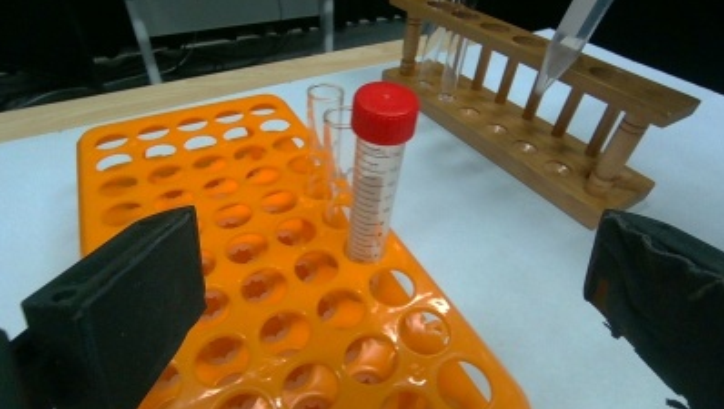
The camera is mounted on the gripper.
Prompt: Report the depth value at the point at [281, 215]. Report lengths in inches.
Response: The point at [281, 215] sits about 7.2 in away.

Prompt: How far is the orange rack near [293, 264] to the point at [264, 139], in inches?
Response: About 3.8 in apart.

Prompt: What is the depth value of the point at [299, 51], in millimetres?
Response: Roughly 2018 mm from the viewpoint.

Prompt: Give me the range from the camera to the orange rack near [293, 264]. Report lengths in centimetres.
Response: 16.3 cm or so.

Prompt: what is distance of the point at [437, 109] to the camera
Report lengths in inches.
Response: Maybe 13.6 in.

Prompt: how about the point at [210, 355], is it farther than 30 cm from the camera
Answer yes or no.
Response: no

